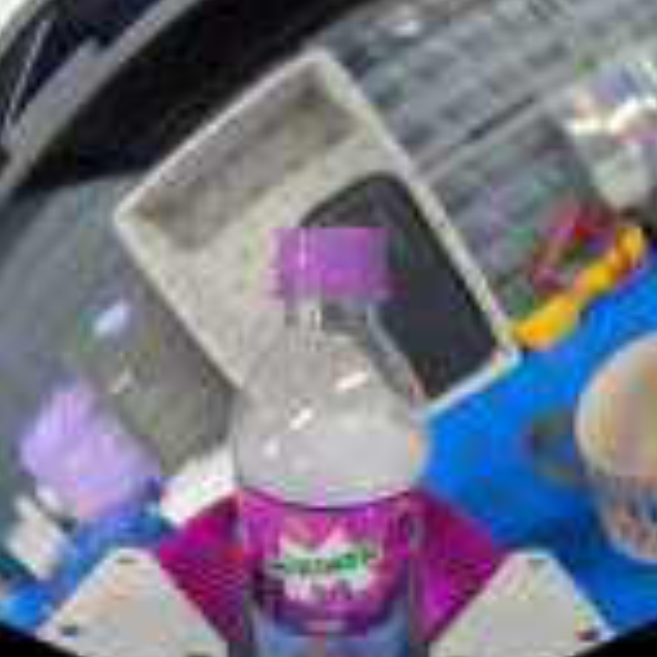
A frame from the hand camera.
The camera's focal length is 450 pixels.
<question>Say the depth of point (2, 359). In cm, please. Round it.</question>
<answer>75 centimeters.</answer>
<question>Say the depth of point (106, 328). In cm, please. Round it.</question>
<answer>46 centimeters.</answer>
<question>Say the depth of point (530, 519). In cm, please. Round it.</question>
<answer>26 centimeters.</answer>
